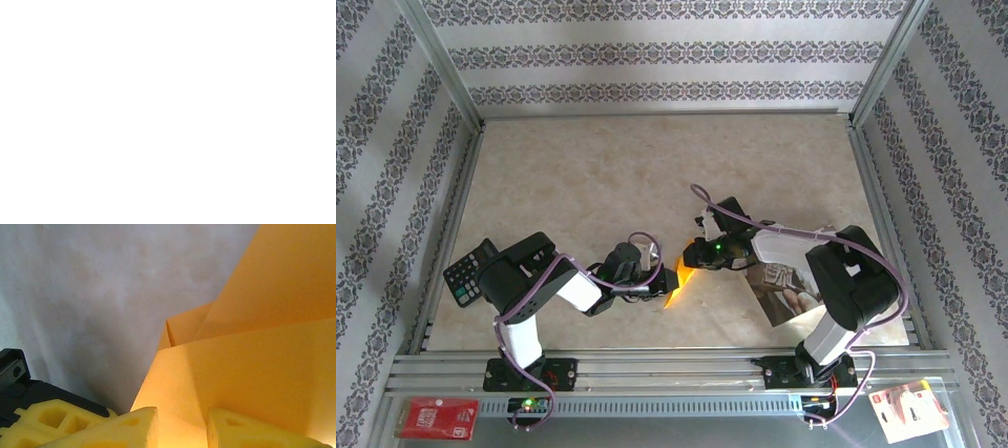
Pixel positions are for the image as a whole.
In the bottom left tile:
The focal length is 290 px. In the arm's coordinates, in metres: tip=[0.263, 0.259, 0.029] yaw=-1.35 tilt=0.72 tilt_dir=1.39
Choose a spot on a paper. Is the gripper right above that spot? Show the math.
Paper: pixel (299, 325)
Spot straight below the gripper: (190, 417)
Error right in the image ≈ 0.031 m
Error up in the image ≈ 0.035 m
Image right, in the arm's axes = (cos(yaw), sin(yaw)) = (cos(-1.35), sin(-1.35)) = (0.219, -0.976)
Image up, in the arm's axes = (-sin(yaw), cos(yaw)) = (0.976, 0.219)
Move = error right × image right + error up × image up = 0.031 × (0.219, -0.976) + 0.035 × (0.976, 0.219) = (0.041, -0.023) m
New position = tip + move = (0.263, 0.259) + (0.041, -0.023) = (0.304, 0.236) m
Length of the move = √(0.041² + (-0.023)²) = 0.047 m
Lined up (within 0.02 m)? 0.047 ≥ 0.02, so no
